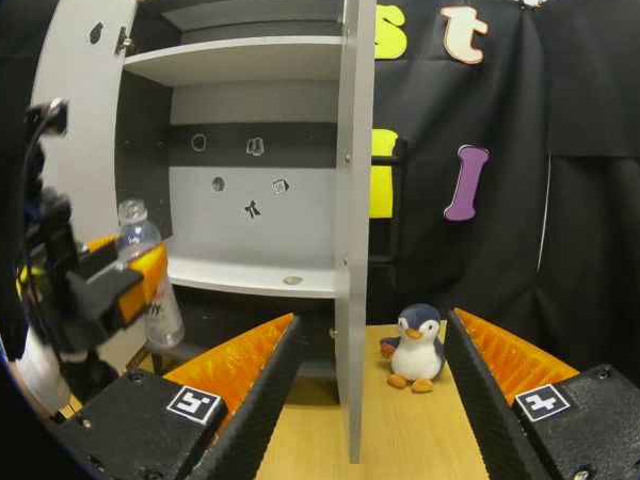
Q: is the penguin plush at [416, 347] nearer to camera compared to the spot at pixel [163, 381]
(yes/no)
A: no
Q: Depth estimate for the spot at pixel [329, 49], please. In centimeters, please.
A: about 46.0 cm
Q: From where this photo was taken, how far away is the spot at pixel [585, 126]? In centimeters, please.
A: about 75.3 cm
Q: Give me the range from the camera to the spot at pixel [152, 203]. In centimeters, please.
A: about 75.3 cm
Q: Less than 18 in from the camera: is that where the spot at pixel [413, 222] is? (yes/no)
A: no
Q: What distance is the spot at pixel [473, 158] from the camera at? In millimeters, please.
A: about 1018 mm
